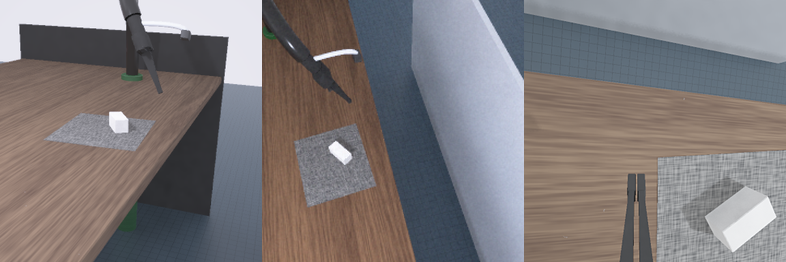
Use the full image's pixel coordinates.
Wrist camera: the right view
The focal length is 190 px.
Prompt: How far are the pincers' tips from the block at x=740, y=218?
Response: 161 millimeters

